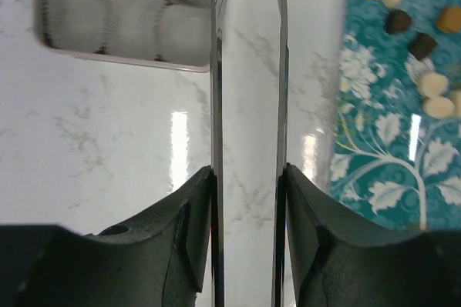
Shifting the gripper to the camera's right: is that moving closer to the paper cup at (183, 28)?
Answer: no
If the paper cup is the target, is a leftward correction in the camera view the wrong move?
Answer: no
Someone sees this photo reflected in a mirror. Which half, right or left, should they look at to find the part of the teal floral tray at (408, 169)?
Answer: left
